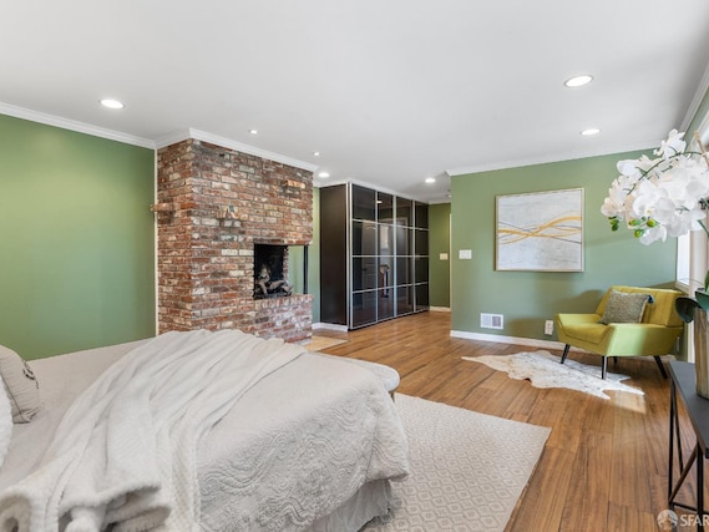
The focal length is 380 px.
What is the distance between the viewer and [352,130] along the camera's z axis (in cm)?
357

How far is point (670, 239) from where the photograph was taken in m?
3.99

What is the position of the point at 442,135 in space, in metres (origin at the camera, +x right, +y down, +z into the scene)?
(0.87, -1.29, 3.74)

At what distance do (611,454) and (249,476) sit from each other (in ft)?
7.09

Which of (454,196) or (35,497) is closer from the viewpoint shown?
(35,497)

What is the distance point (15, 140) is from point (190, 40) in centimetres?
206

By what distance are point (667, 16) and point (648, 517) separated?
7.82 ft

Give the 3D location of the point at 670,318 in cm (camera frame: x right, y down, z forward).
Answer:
(275, 45, 337)

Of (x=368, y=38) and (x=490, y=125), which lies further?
(x=490, y=125)

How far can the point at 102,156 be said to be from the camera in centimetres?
351

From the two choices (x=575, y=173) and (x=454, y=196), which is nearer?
(x=575, y=173)

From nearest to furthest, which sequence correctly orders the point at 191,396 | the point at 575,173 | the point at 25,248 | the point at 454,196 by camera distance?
the point at 191,396 → the point at 25,248 → the point at 575,173 → the point at 454,196

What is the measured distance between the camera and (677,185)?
1.15 m

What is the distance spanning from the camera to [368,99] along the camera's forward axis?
287cm

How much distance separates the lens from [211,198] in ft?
12.1

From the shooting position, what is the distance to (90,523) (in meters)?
0.71

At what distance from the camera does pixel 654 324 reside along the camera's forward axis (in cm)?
348

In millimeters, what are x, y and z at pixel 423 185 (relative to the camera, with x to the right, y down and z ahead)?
(1105, -1318, 6157)

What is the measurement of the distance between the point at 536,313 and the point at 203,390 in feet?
14.4

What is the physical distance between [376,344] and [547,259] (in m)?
2.31

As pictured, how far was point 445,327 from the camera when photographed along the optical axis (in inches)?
237

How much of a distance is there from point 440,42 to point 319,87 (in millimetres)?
897

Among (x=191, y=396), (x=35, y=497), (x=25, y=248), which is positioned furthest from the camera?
(x=25, y=248)
